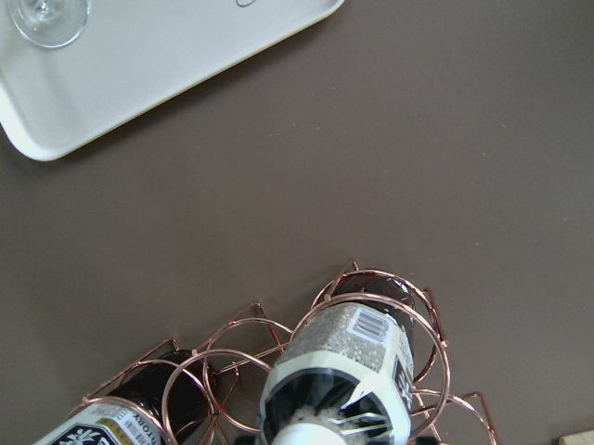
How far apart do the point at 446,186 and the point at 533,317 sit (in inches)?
4.83

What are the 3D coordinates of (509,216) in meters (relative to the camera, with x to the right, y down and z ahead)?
(0.157, -0.004, 0.319)

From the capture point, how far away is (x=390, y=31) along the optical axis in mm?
307

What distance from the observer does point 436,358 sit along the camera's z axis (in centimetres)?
34.8

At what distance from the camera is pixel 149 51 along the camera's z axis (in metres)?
0.334

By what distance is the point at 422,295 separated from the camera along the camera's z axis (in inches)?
12.94

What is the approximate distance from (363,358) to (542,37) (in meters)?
0.258

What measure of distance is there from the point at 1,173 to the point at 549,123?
1.462ft

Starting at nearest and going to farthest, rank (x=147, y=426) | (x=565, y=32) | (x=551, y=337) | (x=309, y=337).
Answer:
(x=309, y=337), (x=147, y=426), (x=565, y=32), (x=551, y=337)

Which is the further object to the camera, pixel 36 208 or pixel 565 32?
pixel 36 208

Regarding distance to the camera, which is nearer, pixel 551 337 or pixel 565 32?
pixel 565 32

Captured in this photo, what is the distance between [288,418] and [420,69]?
0.252m

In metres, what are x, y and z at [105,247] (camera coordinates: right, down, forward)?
(-0.168, 0.023, 0.375)

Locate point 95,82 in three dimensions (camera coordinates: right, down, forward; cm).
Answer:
(-16.4, -11.2, 34.5)

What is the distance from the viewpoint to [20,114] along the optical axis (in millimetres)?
360

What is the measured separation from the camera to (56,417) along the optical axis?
41.9cm

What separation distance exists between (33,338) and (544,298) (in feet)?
1.469

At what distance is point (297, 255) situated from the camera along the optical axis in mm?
350

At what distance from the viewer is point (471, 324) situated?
339mm

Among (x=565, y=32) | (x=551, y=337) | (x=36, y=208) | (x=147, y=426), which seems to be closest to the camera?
(x=147, y=426)

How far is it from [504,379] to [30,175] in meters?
0.433

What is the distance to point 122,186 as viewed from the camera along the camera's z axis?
1.184 ft

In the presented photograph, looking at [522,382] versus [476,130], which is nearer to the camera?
[476,130]
